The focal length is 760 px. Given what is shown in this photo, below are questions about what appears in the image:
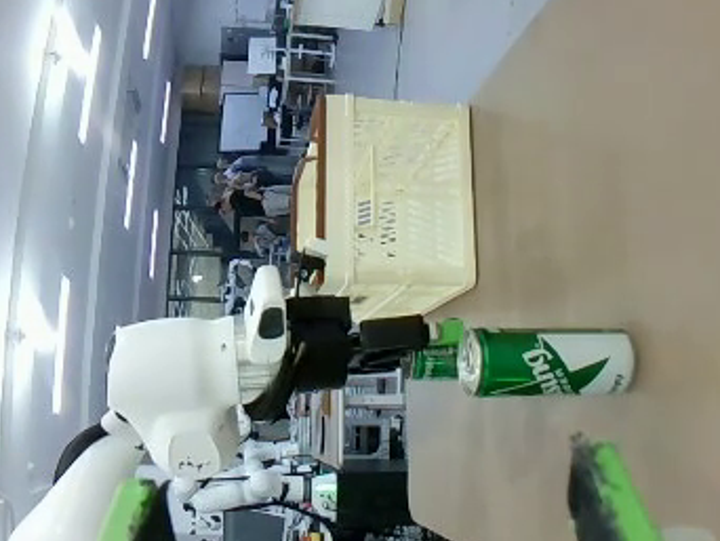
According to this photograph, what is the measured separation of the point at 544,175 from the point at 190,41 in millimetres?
4505

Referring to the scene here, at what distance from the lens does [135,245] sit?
4697 millimetres

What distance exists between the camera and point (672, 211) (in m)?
0.52

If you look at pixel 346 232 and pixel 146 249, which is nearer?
pixel 346 232

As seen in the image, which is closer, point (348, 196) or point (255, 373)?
point (255, 373)

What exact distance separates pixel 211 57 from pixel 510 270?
4378mm

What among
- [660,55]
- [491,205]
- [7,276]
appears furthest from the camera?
[7,276]

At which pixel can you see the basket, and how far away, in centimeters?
[390, 201], 95.1 centimeters

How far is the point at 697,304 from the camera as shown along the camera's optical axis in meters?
0.49

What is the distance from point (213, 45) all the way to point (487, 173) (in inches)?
167.89

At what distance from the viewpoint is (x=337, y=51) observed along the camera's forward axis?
15.746 feet

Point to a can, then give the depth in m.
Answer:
(542,363), 0.553 m

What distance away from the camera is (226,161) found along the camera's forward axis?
190.30 inches

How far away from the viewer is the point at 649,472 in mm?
536

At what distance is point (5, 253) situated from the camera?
139.19 inches

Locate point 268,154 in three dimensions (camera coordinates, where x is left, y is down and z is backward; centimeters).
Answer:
(59.6, -75.0, -484.0)

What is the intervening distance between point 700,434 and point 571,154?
1.043 feet

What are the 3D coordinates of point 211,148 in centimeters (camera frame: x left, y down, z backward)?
(98.2, -80.4, -488.0)

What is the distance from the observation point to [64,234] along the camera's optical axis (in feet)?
14.34
